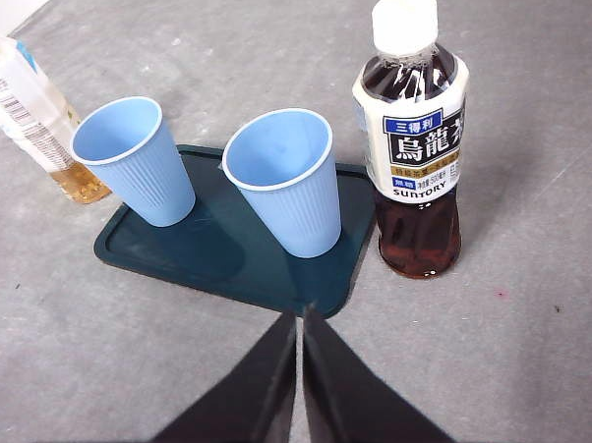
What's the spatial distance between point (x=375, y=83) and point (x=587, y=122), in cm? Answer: 27.7
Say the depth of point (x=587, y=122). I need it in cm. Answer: 39.9
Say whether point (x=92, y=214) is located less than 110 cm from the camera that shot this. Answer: yes
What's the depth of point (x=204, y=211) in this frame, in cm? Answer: 44.6
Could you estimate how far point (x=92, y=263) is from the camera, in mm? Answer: 442
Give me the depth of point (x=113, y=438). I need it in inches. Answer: 13.1
